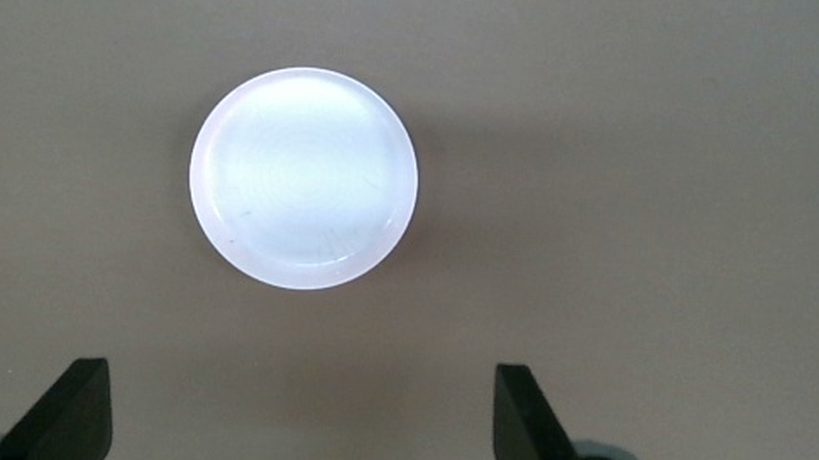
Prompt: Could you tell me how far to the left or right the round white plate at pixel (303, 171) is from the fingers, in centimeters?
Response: Should be 2.5 centimeters to the left.

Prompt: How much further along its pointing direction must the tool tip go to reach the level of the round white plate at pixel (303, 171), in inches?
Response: It's 15.0 inches.

